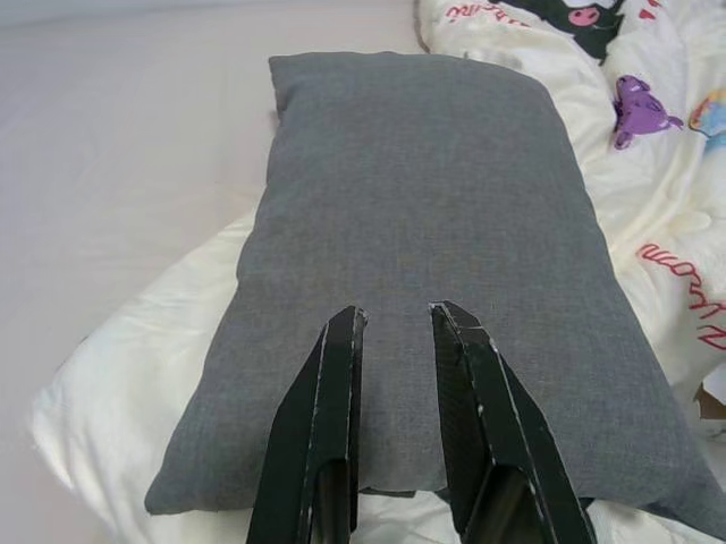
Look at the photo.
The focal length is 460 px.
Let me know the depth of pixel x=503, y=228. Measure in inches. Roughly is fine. That's 10 inches.
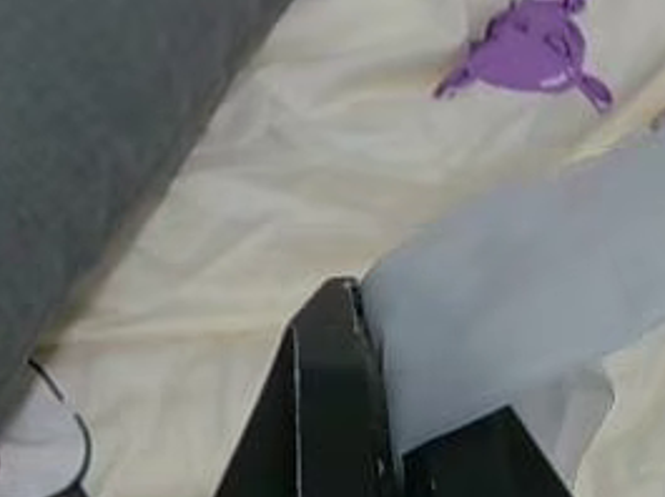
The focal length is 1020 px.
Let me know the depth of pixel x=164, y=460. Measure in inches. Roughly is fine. That's 14 inches.
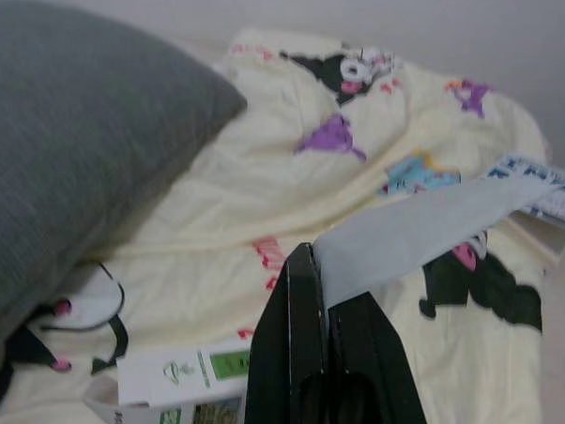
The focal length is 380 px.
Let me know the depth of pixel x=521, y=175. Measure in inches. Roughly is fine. That's 21 inches.
